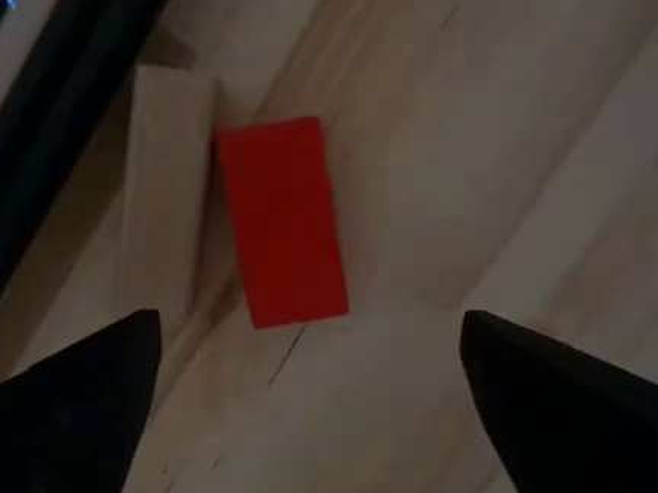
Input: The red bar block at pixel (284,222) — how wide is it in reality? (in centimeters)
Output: 3.0 centimeters
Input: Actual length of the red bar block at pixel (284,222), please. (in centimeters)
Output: 6.0 centimeters
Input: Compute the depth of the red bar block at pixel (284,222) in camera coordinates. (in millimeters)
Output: 145 millimeters
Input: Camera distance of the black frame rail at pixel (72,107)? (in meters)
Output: 0.143 meters
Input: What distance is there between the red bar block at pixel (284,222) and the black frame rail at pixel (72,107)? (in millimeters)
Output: 71 millimeters
